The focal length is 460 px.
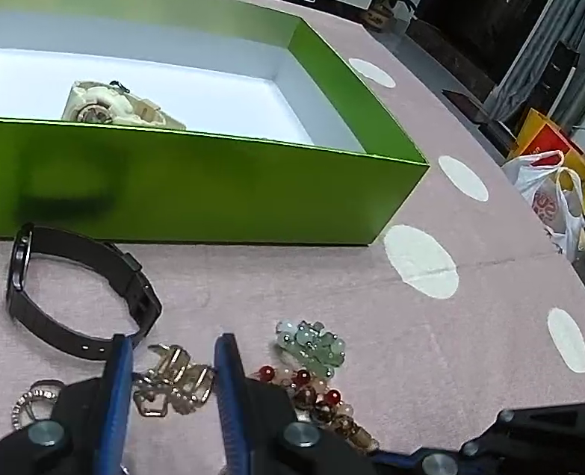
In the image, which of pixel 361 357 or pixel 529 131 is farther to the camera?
pixel 529 131

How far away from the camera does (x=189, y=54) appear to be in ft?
1.205

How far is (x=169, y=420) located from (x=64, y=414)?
0.339ft

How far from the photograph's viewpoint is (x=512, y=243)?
1.429ft

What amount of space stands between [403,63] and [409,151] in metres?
2.326

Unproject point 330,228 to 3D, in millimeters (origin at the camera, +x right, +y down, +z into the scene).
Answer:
(24, -6, 281)

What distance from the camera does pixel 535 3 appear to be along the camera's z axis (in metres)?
2.583

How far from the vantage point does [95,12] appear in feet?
0.991

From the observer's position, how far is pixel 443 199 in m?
0.419

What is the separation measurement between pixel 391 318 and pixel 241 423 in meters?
0.208

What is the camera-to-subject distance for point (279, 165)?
221 millimetres

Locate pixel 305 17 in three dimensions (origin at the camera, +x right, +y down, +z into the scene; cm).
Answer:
(3.3, -32.3, 63.1)

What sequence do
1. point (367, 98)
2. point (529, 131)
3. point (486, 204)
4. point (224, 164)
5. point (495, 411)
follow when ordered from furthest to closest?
point (529, 131) → point (486, 204) → point (367, 98) → point (495, 411) → point (224, 164)

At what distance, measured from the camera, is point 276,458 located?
7.8cm

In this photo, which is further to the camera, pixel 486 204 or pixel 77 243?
pixel 486 204

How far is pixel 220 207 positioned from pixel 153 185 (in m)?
0.040

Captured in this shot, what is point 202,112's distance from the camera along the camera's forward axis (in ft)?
1.104

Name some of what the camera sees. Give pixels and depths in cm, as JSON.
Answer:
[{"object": "green box", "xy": [157, 190], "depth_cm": 20.5}, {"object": "cream watch", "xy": [116, 108], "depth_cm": 23.5}, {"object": "black watch", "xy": [82, 299], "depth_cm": 19.4}]
